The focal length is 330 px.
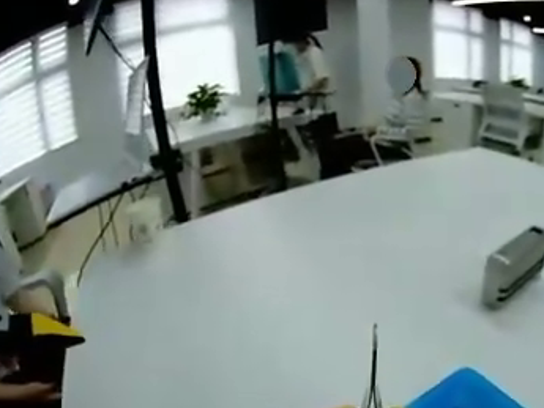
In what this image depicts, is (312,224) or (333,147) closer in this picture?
(312,224)

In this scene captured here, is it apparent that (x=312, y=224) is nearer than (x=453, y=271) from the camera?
No

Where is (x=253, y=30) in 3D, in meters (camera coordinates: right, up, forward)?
(-0.396, 2.320, 4.086)

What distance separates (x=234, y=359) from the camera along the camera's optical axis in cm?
32.3

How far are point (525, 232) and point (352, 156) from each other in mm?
2033

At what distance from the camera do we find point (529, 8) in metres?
3.912

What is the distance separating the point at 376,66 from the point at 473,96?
138.5cm

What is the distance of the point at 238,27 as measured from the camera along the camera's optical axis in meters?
4.009

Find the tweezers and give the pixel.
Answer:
[372, 369]

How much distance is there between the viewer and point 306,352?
31.3 cm

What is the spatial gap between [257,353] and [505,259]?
0.283 metres

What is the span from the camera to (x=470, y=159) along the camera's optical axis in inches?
32.66

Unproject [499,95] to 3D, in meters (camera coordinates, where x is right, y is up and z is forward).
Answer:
(1.830, 1.012, 2.250)

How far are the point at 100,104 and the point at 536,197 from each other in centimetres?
448.8

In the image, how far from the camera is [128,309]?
17.47 inches

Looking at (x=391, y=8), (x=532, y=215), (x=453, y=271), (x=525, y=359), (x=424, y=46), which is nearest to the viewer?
(x=525, y=359)

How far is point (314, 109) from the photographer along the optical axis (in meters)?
2.300

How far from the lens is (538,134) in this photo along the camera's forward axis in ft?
6.726
